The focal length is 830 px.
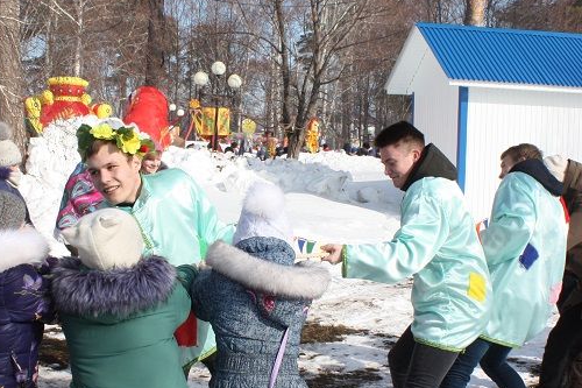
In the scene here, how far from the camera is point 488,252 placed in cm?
433

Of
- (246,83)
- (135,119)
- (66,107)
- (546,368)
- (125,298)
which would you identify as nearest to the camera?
(125,298)

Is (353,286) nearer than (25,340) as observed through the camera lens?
No

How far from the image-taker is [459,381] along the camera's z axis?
4.02 meters

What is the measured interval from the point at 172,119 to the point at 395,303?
93.2 feet

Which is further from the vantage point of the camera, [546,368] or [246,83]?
[246,83]

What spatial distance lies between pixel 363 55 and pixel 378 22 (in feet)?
20.0

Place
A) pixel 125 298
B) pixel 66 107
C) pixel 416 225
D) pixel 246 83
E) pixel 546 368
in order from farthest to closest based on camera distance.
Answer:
pixel 246 83
pixel 66 107
pixel 546 368
pixel 416 225
pixel 125 298

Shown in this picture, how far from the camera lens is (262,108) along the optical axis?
5069cm

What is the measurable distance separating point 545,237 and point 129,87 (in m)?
27.9

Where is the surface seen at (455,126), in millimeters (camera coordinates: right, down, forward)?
(3157, -1284, 16107)

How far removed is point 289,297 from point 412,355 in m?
1.20

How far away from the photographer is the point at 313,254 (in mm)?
3124

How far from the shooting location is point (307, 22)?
24437mm

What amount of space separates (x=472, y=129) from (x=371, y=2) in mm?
6682

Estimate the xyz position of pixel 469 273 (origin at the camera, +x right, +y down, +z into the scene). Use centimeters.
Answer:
(80, 36, 375)

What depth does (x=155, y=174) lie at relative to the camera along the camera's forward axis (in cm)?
380

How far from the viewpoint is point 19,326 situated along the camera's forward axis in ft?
8.53

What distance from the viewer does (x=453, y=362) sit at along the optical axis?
12.7 ft

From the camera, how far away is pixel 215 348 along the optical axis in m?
3.33

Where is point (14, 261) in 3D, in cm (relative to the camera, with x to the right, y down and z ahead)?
(-85, 21, 252)

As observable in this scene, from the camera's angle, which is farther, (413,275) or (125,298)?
(413,275)

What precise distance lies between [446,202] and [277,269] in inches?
45.1
